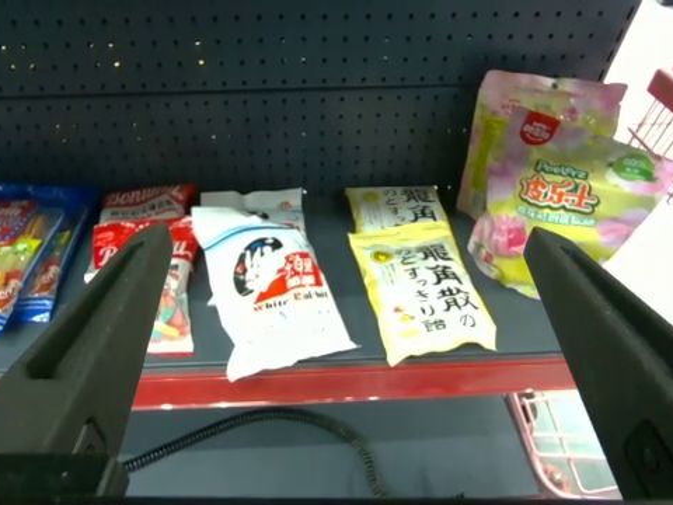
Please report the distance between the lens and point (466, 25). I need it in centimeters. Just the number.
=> 51.6
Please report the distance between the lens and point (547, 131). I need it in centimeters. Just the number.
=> 48.6
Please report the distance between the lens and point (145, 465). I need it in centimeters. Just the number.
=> 72.2
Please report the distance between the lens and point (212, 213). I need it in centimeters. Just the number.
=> 49.9
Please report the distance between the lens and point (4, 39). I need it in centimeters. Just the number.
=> 47.5
